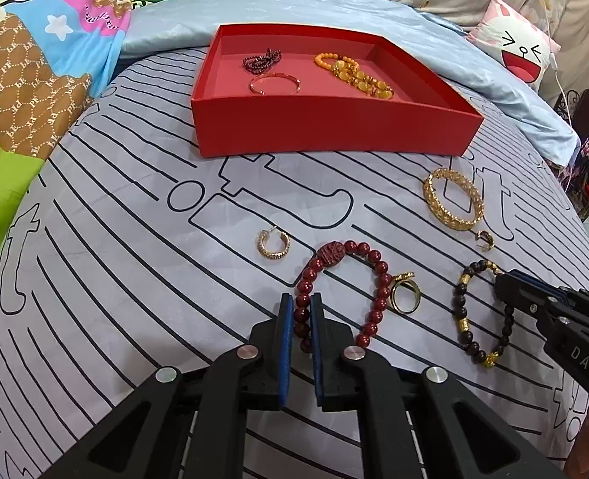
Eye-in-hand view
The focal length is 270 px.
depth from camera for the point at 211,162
0.182 m.
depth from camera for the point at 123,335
0.113 m.
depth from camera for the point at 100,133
0.193 m.
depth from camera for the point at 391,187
0.186 m.
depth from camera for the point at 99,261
0.132 m.
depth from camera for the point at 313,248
0.154 m.
